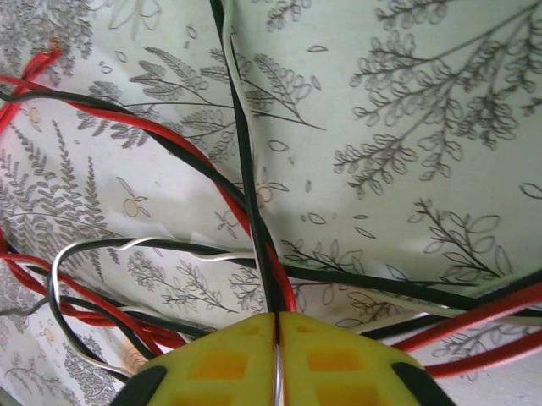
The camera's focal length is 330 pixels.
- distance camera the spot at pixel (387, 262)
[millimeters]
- It's 87 mm away.
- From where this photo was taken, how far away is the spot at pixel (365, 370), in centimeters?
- Around 6 cm.
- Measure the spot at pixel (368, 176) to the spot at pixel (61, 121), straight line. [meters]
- Just about 0.14 m.
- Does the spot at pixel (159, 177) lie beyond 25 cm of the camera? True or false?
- false
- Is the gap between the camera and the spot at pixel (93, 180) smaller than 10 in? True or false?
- true
